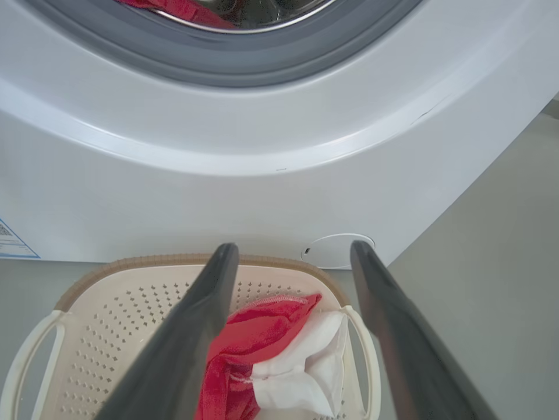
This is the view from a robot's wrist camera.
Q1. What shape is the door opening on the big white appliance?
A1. It looks round, though only its lower part is in view.

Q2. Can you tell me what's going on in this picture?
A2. Two blurry gripper fingers hover over a cream laundry basket holding red and white fabric, in front of a white front-loading washing machine with something red inside it.

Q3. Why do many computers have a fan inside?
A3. The fan moves air through the computer to keep its parts from overheating.

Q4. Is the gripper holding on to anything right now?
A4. No, its fingers are apart with nothing held between them.

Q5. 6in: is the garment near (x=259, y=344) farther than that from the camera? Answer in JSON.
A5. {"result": true}

